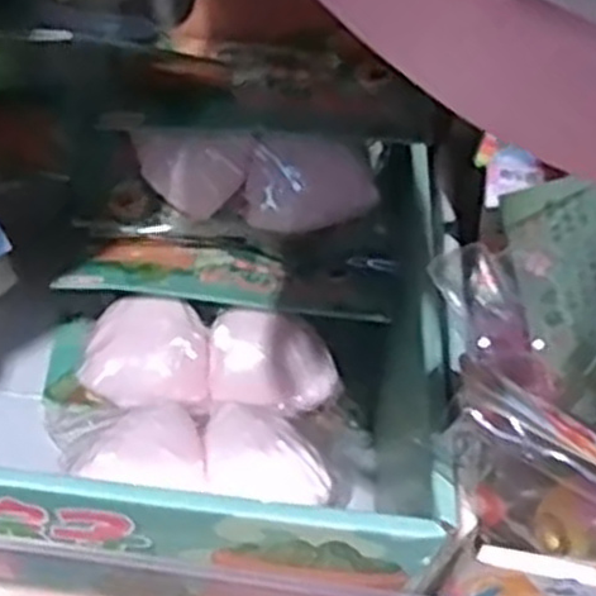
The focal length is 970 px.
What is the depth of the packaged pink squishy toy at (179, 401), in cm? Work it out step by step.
Endpoints: (70, 371), (336, 404)
Real size: about 9.1 cm
Size in the image = sqrt((336 - 70)^2 + (404 - 371)^2) = 268 px
Depth = focal length * real size / size in the image = 970 * 9.1 / 268 = 32.9 cm
